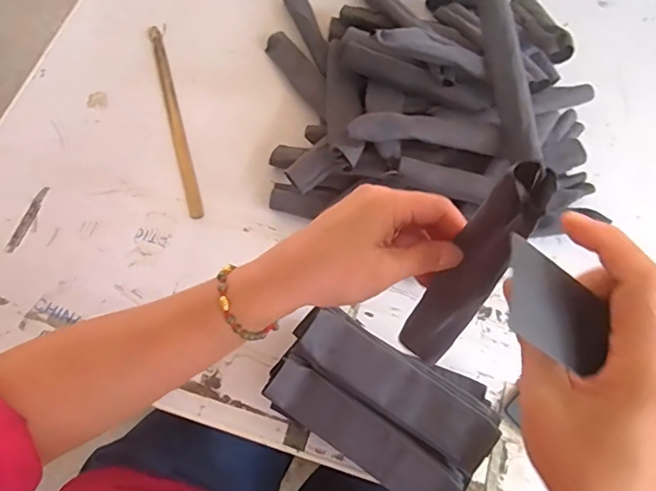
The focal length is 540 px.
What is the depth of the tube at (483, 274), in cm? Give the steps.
Endpoints: (542, 164), (413, 353)
Actual span ~ 14.8 cm
Span in pixels = sqrt((542 - 413)**2 + (353 - 164)**2) = 229 px
Depth = focal length * actual span / span in pixels = 540 * 14.8 / 229 = 34.9 cm
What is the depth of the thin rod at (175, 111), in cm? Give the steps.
Endpoints: (154, 25), (198, 219)
Actual span ~ 23.3 cm
Span in pixels = sqrt((198 - 154)**2 + (219 - 25)**2) = 199 px
Depth = focal length * actual span / span in pixels = 540 * 23.3 / 199 = 63.2 cm
